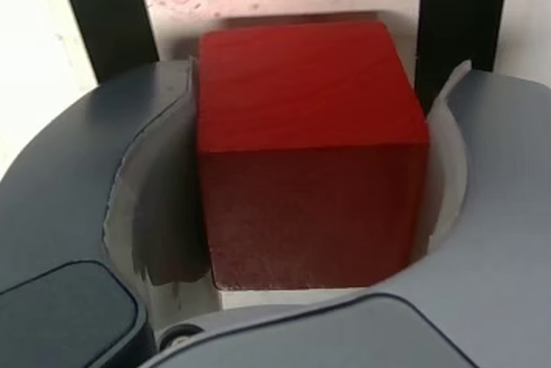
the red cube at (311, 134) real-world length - 0.054 m
